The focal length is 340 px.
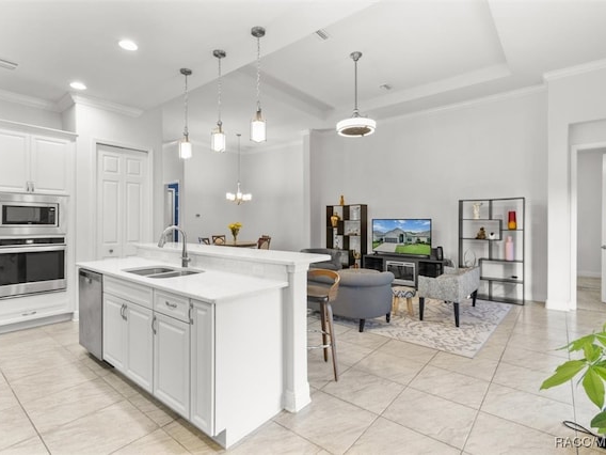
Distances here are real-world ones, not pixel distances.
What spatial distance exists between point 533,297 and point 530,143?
2358 millimetres

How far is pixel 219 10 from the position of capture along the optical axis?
2861 millimetres

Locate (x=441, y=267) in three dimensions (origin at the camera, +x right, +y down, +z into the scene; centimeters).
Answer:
(224, 65, 559)

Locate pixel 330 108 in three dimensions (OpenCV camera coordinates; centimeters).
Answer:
(53, -234, 667)

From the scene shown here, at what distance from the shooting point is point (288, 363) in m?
2.30

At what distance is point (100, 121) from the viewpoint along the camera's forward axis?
4.68 metres

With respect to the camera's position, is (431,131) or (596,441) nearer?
(596,441)

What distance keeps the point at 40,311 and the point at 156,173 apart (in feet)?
7.94

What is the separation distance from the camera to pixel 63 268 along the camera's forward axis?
4.33 m

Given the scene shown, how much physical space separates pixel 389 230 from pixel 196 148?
5.42 m

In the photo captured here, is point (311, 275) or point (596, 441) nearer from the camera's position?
point (596, 441)

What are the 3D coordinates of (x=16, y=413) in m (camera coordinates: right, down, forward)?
(-1.96, 1.27, 2.25)

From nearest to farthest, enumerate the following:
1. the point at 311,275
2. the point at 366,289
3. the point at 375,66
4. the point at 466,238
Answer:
the point at 311,275 < the point at 366,289 < the point at 375,66 < the point at 466,238

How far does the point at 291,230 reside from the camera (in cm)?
870

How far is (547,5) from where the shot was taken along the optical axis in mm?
3204

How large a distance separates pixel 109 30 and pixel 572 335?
222 inches

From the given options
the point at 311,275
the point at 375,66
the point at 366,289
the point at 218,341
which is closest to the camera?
the point at 218,341

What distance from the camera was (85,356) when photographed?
126 inches

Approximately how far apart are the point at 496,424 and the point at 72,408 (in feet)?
9.34

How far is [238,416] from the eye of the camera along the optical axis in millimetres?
1984

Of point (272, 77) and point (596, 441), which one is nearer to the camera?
point (596, 441)

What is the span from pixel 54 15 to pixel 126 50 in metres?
0.66

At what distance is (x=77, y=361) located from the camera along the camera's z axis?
3078 mm
